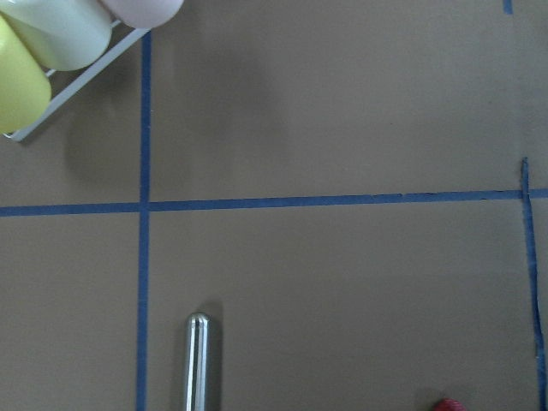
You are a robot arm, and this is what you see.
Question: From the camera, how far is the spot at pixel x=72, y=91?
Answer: 40.7 cm

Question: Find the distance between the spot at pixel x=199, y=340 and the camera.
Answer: 37.7 cm

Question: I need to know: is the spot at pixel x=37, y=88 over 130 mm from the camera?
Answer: Yep

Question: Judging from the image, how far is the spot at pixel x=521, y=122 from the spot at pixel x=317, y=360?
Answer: 33.2 cm

